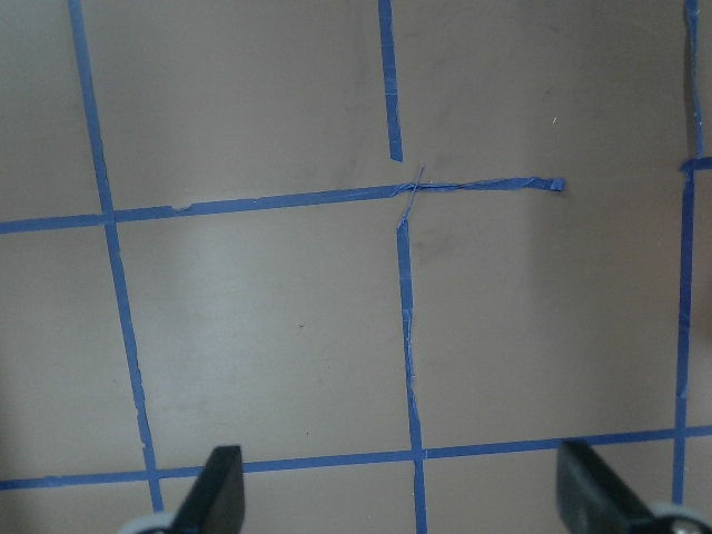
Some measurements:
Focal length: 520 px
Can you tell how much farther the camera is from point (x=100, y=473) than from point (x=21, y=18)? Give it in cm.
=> 7.0 cm
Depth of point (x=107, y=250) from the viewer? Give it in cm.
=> 43.4 cm
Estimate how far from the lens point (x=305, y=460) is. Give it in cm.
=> 46.6 cm
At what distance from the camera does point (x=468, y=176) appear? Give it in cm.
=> 41.9 cm
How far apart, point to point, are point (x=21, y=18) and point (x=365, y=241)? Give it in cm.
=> 32.2 cm
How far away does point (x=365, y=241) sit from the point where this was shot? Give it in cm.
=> 43.0 cm
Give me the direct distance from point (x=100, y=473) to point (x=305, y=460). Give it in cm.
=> 18.9 cm
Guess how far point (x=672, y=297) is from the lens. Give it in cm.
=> 43.5 cm
